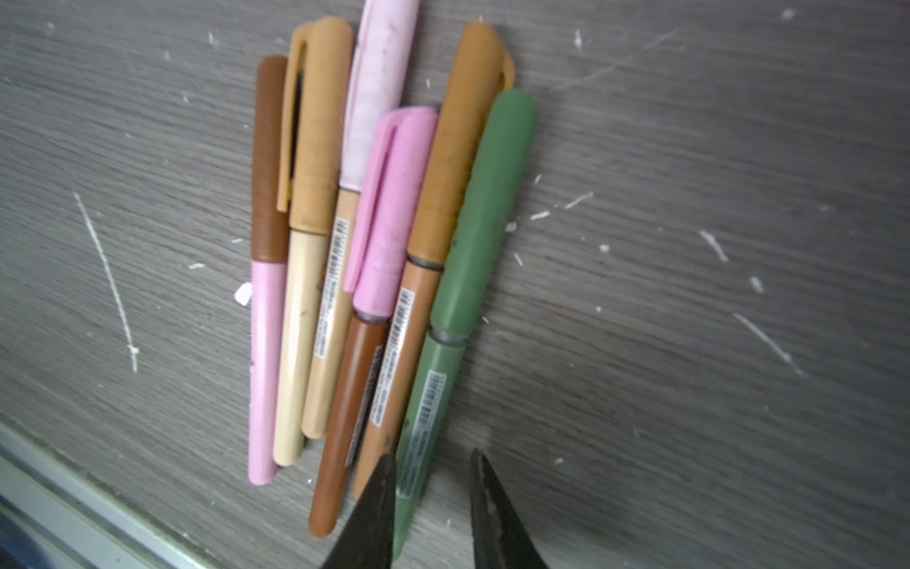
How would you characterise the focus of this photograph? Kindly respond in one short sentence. The image is somewhat soft and slightly blurred.
Determine how far the end effector tips are from the green pen located at (473,222). Use mm. No need to be exact. Answer in a sentence. The fingertips are 68 millimetres from the green pen located at (473,222).
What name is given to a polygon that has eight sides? An octagon
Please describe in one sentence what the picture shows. Several capped pens in brown, tan, pink and green lie side by side on a dark, scuffed surface, with two black gripper fingertips visible at the lower edge.
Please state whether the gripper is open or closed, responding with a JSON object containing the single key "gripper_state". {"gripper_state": "open"}
